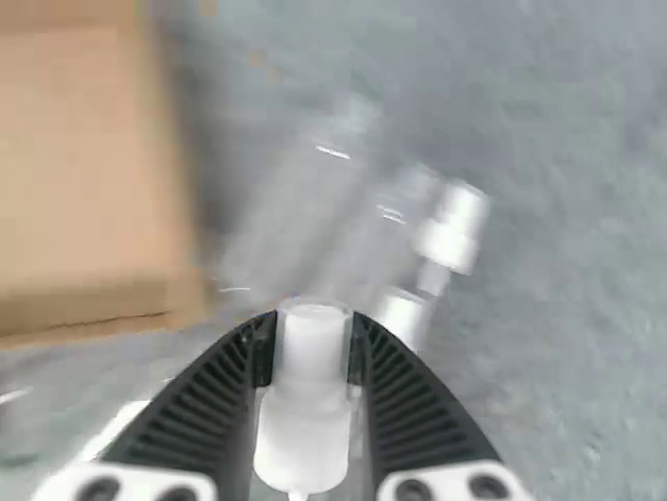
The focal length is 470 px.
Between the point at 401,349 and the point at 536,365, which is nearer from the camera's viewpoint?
the point at 401,349

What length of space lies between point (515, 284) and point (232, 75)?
0.609 ft

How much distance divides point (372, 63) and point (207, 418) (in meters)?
0.21

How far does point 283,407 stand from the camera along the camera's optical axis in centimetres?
12.3

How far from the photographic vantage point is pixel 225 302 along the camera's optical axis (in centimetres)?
24.5

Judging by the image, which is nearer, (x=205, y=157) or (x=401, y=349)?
(x=401, y=349)

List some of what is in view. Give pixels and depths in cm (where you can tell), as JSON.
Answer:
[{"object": "clear bottle", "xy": [314, 199]}, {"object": "cardboard box", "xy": [84, 177], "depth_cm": 24.7}, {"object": "grey bench", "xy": [563, 125], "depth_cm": 25.3}]

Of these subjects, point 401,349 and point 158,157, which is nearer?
point 401,349

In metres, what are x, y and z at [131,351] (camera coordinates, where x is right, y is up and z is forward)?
(-0.110, -0.052, 0.245)

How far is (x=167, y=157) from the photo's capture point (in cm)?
24.4

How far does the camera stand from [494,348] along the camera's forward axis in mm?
256

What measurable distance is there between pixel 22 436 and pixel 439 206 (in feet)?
0.81

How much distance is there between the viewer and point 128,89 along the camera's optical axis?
0.810ft

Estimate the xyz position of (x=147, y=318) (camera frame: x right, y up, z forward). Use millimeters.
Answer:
(-102, -35, 247)

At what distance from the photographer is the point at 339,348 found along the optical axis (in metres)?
0.12

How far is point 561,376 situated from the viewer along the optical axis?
259mm

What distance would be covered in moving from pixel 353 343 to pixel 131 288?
0.17 meters

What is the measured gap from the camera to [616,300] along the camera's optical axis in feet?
0.85
